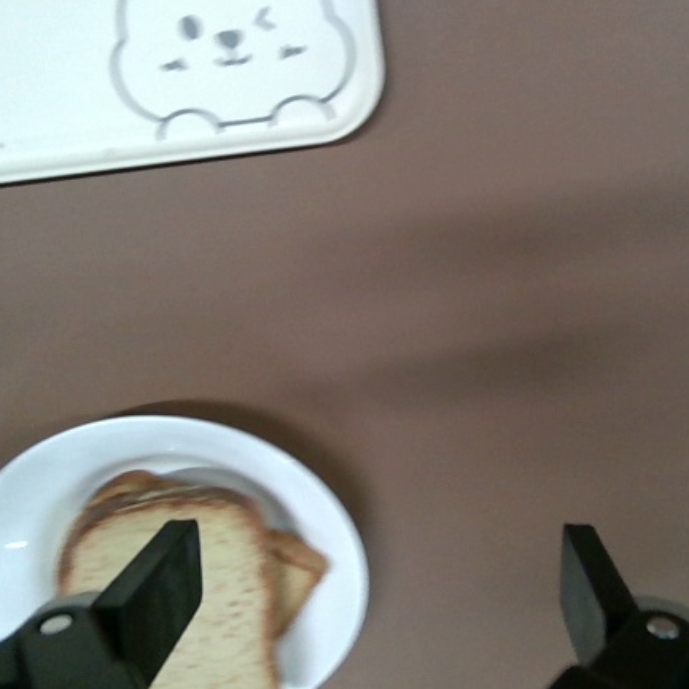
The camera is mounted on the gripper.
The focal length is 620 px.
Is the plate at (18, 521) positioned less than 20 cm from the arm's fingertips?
no
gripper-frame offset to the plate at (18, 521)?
left: 21.3 cm, down: 7.3 cm, forward: 16.6 cm
